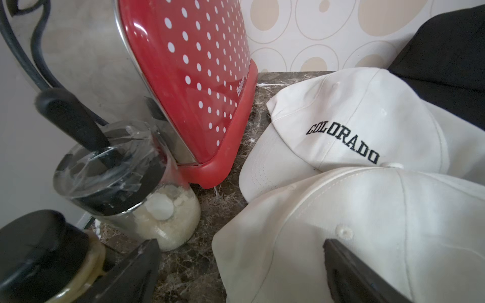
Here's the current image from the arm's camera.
What would the camera-frame (x right, y down, z forward) coordinates of the white brim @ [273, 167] be, in millimetres, if you shifted the origin to the gripper's fingertips?
=> [39, -32, 104]
